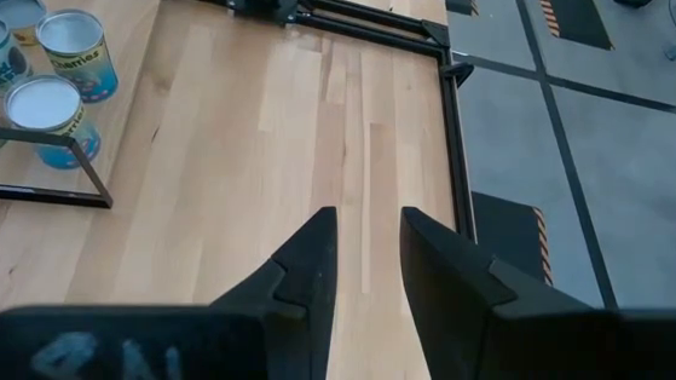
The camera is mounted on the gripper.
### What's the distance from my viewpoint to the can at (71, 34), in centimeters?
45.3 centimeters.

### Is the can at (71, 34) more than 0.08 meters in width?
no

